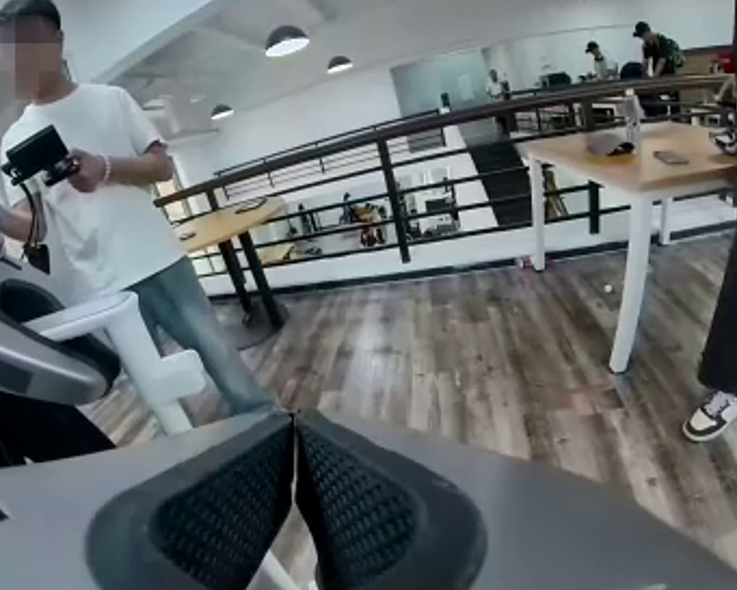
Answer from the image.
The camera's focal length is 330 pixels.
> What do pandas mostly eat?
Bamboo
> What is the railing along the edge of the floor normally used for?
It keeps people from falling over the edge to the level below.
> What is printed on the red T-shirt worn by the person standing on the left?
The T-shirt is white, not red.
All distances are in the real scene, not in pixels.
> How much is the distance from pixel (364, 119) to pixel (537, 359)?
22.6 ft
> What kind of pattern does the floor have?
Wood-grain planks
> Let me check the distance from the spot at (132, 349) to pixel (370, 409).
4.2 ft
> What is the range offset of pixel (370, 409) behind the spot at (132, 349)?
4.0 ft
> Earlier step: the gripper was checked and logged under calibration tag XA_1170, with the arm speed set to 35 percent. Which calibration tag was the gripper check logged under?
The gripper check was logged under calibration tag XA_1170.
